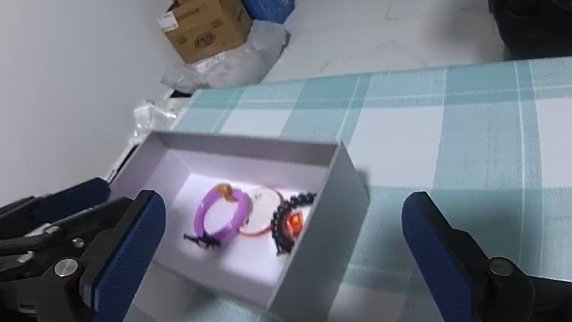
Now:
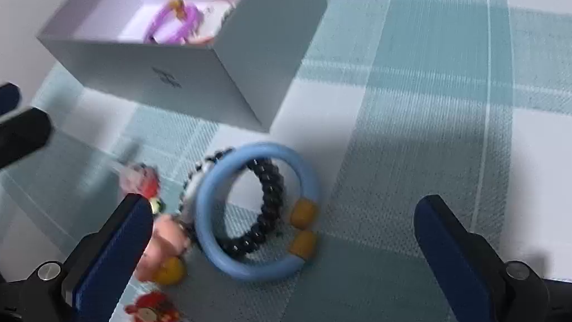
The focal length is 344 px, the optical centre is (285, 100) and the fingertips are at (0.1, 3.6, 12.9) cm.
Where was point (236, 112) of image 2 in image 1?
out of view
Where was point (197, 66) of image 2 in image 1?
[258, 300]
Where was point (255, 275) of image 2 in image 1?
out of view
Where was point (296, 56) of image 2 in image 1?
[342, 261]
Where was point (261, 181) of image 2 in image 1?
out of view
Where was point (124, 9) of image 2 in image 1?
[173, 177]
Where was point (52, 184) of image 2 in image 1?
out of view
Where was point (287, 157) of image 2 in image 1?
out of view
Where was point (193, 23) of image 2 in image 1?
[244, 214]
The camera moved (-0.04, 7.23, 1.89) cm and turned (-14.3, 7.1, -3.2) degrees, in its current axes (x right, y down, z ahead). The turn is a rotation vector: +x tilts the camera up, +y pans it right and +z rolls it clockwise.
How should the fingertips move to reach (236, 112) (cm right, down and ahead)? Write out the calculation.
In image 1: out of view, so can't triangulate
Estimated depth ≈ 16.2 cm
Right of the camera = (x - centre x) · depth / focal length = (236 - 285) · 16.2 / 344 = -2.3 cm
Down from the camera = (y - centre y) · depth / focal length = (112 - 100) · 16.2 / 344 = 0.6 cm
Offset = (right, down, depth) - fingertips = (-2.3, 0.6, 16.2) - (0.1, 3.6, 12.9) = (-2.4, -3.0, 3.3) cm
Between the fingers? no
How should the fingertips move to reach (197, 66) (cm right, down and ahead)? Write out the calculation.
In image 1: (258, 300)
Lens distortion: too large to triangulate
Estimated depth ≈ 13.7 cm
Right of the camera = (x - centre x) · depth / focal length = (197 - 285) · 13.7 / 344 = -3.5 cm
Down from the camera = (y - centre y) · depth / focal length = (66 - 100) · 13.7 / 344 = -1.4 cm
Offset = (right, down, depth) - fingertips = (-3.5, -1.4, 13.7) - (0.1, 3.6, 12.9) = (-3.6, -5.0, 0.8) cm
Between the fingers? no
